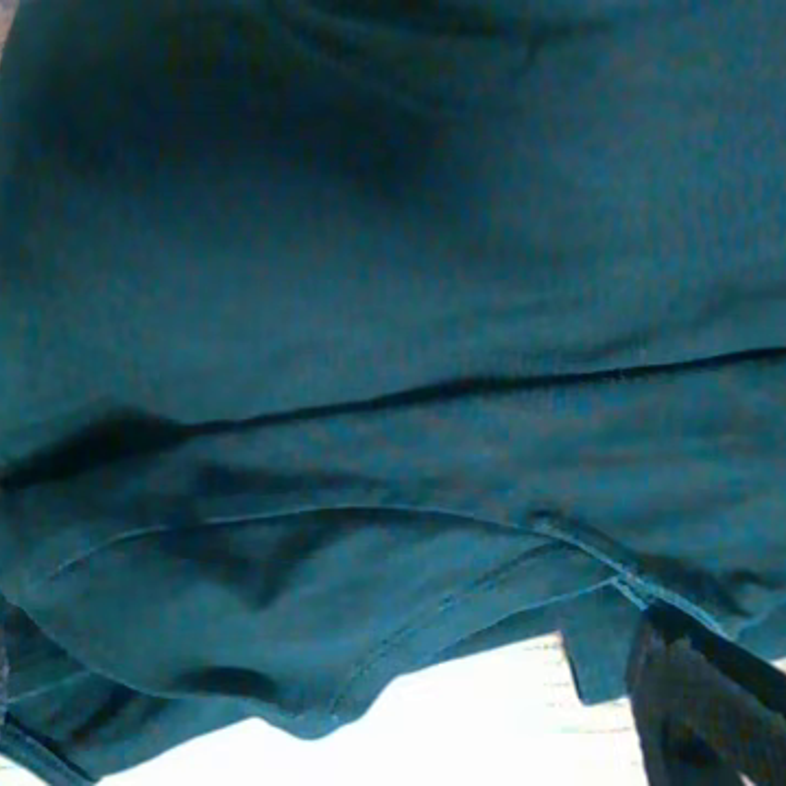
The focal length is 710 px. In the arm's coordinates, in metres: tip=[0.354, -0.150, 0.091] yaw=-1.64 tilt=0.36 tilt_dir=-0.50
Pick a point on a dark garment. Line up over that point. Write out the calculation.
Dark garment: pixel (477, 339)
Spot straight below the gripper: (245, 482)
Gap right in the picture: about 0.064 m
Gap up in the picture: about 0.036 m
Picture right, in the arm's axes = (cos(yaw), sin(yaw)) = (cos(-1.64), sin(-1.64)) = (-0.069, -0.998)
Picture up, in the arm's axes = (-sin(yaw), cos(yaw)) = (0.998, -0.069)
Move = gap right * picture right + gap up * picture up = 0.064 * (-0.069, -0.998) + 0.036 * (0.998, -0.069) = (0.032, -0.066) m
Goal = tip + move = (0.354, -0.150) + (0.032, -0.066) = (0.386, -0.216) m
Length of the move = sqrt(0.032^2 + (-0.066)^2) = 0.073 m
Lined up before the move (within 0.02 m)? 0.073 >= 0.02, so no
